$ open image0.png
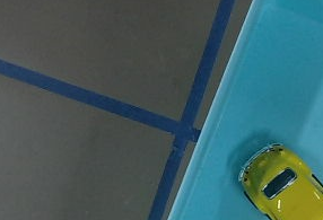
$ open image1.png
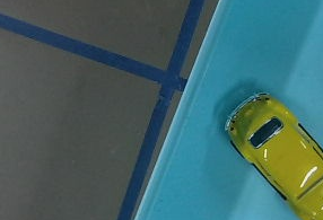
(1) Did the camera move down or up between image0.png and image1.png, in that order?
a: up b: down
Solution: b: down
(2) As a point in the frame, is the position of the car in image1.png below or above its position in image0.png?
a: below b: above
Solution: b: above
